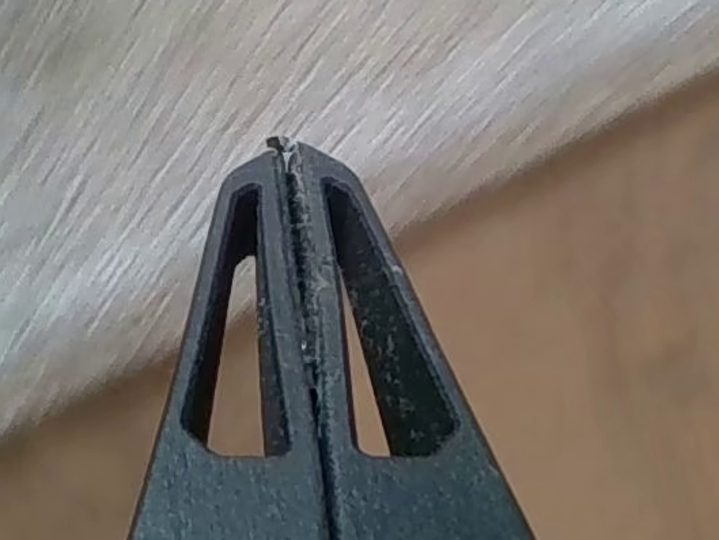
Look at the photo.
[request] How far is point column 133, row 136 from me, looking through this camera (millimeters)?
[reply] 355 mm
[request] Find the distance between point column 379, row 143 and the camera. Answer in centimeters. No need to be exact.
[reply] 39 cm
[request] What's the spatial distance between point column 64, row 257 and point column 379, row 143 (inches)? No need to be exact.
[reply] 6 in
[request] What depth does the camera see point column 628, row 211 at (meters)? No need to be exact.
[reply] 0.43 m
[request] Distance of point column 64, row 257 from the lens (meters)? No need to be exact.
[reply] 0.35 m
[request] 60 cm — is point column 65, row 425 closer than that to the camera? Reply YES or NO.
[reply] YES
